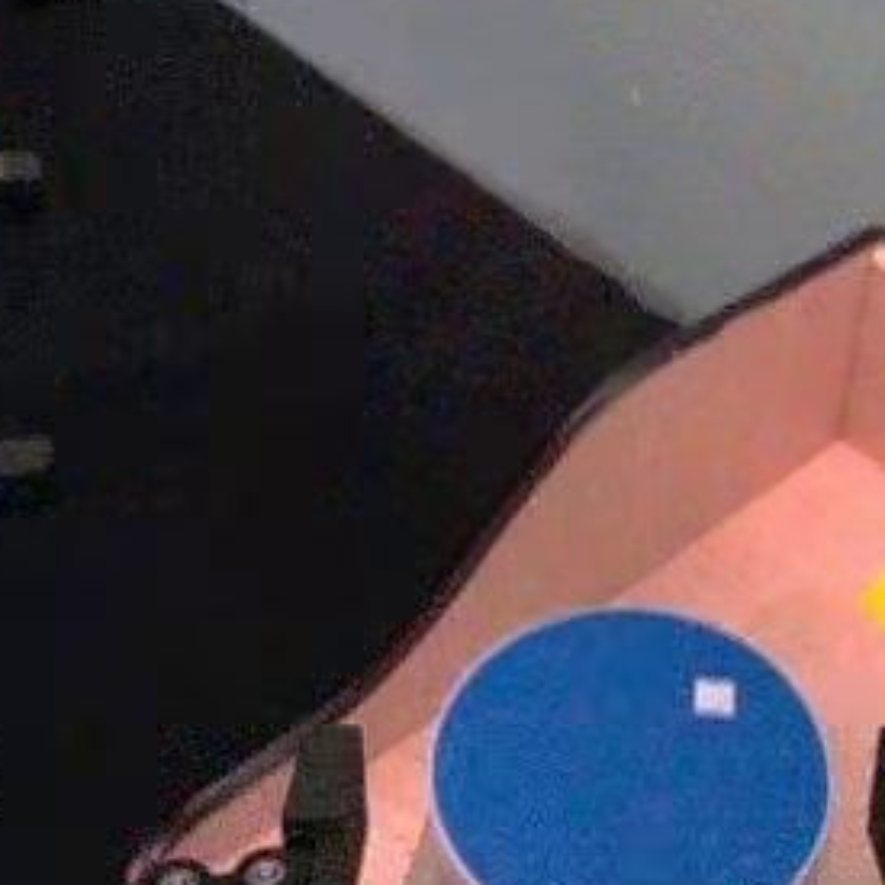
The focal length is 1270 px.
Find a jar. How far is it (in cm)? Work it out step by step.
Position in the image: (629, 773)
Endpoints: (423, 833), (825, 833)
Size in pixels = 825 - 423 = 402 px
Physical size ≈ 4.4 cm
Distance = focal length · physical size / size in pixels = 1270 · 4.4 / 402 = 13.9 cm
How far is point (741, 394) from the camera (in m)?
0.263
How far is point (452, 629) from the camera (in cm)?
23.1
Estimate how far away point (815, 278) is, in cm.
26.0
